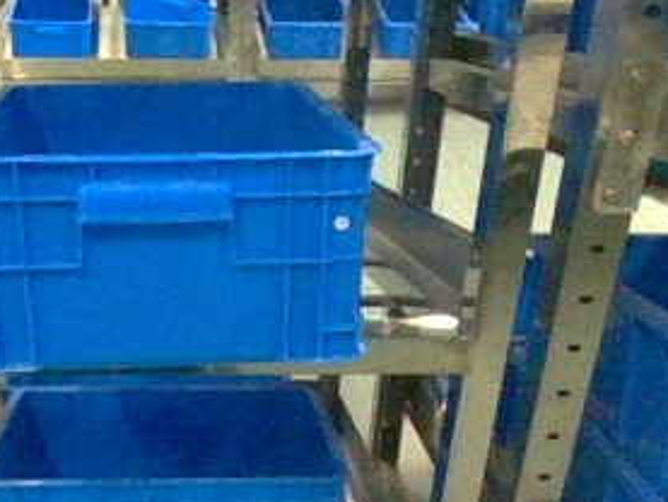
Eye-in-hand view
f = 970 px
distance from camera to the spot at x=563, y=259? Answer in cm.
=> 90.0 cm
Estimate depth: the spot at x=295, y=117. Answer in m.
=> 1.041 m
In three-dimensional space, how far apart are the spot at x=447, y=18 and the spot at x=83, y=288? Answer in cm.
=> 87.8 cm
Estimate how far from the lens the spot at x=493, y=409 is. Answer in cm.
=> 90.9 cm
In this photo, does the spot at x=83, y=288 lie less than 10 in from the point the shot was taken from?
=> No
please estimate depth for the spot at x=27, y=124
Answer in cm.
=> 100.5 cm
